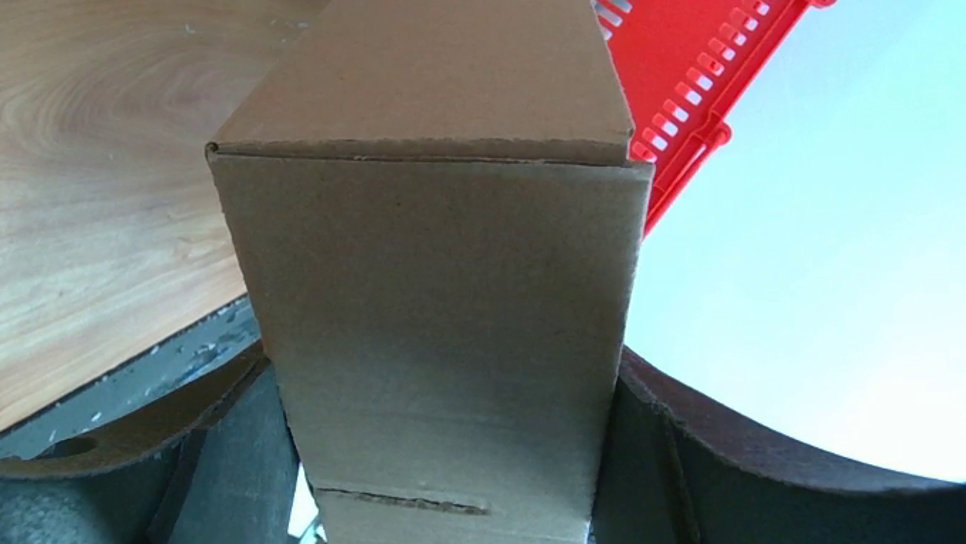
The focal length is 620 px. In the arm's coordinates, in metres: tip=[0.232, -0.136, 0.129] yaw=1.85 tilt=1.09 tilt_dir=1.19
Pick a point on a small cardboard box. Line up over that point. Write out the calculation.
Small cardboard box: at (434, 191)
Going straight down, the gripper lands at: (35, 42)
Error right in the picture ≈ 0.014 m
Error up in the picture ≈ 0.071 m (measured parallel to the ground, though from here the point appears below the landing spot)
Picture right, in the arm's axes = (cos(yaw), sin(yaw)) = (cos(1.85), sin(1.85)) = (-0.276, 0.961)
Picture up, in the arm's axes = (-sin(yaw), cos(yaw)) = (-0.961, -0.276)
Move = error right × picture right + error up × picture up = 0.014 × (-0.276, 0.961) + 0.071 × (-0.961, -0.276) = (-0.072, -0.006) m
New position = tip + move = (0.232, -0.136) + (-0.072, -0.006) = (0.160, -0.142) m
Length of the move = √((-0.072)² + (-0.006)²) = 0.072 m
Already lined up (within 0.02 m)? 0.072 ≥ 0.02, so no
